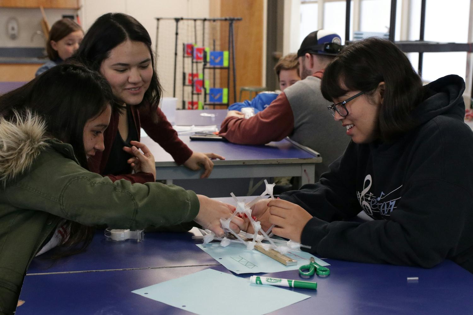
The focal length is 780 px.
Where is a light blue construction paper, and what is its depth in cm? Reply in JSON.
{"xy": [254, 259], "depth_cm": 177.4}
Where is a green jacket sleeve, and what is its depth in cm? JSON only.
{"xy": [99, 196], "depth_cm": 167.7}
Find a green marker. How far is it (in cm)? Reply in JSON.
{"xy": [283, 282], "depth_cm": 163.2}
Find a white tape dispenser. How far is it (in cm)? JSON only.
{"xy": [123, 234], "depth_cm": 190.3}
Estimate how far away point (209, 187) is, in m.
3.576
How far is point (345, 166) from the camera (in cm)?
216.1
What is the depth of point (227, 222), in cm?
186.8
